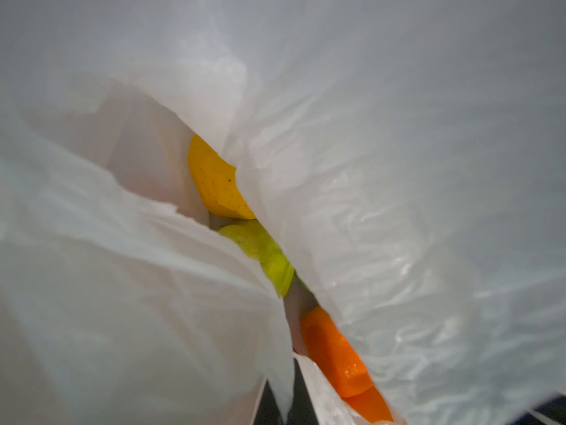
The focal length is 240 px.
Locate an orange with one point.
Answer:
(334,353)

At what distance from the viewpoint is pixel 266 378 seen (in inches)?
3.08

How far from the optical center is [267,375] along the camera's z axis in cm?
7.8

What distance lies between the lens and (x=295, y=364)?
0.083 meters

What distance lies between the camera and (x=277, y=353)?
90 mm
